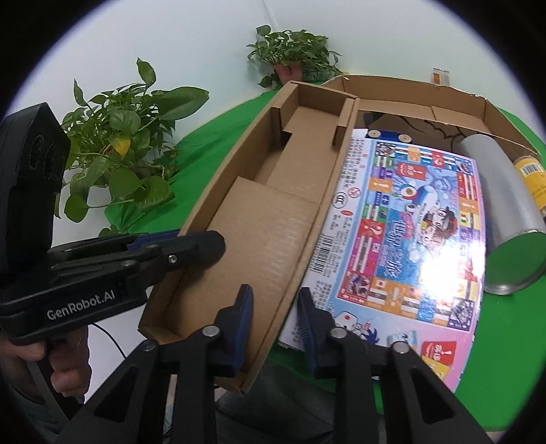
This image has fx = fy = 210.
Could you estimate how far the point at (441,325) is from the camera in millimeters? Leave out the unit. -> 89
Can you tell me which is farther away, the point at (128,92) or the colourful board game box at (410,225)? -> point at (128,92)
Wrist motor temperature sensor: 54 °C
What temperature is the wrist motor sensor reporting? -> 54 °C
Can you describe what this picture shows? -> A black gripper reaches towards an open brown cardboard box beside a brightly illustrated box and other items on a green surface, with leafy plants near a white wall behind.
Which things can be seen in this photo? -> There are cardboard boxes, a colourful illustrated box, a silvery cylinder, a yellow object, leafy plants, a green surface and a black gripper.
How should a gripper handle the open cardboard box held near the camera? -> Grip it gently by a side wall so the thin cardboard doesn't crush or bend.
